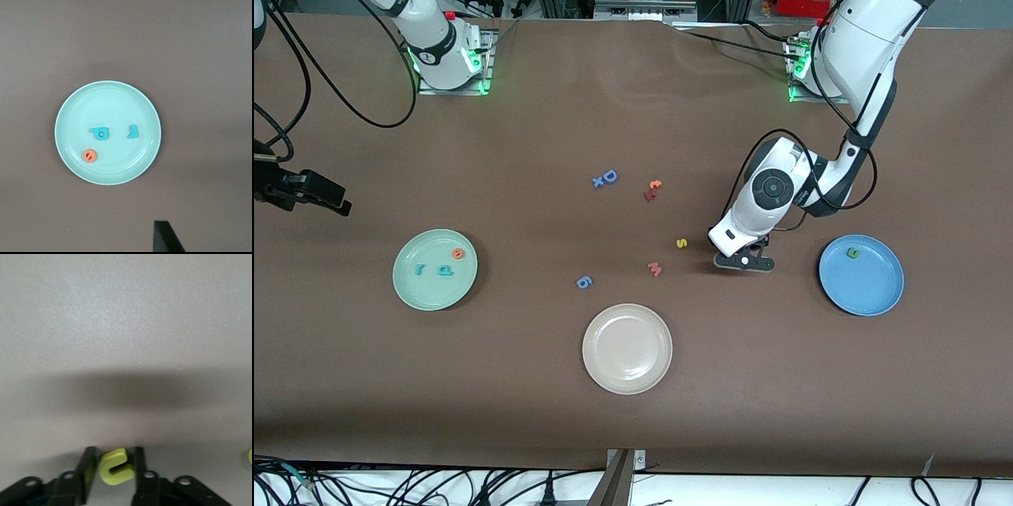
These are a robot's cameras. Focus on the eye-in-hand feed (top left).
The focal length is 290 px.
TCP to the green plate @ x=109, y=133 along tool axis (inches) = 15.6
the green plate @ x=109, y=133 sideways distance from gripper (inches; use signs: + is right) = +2.0
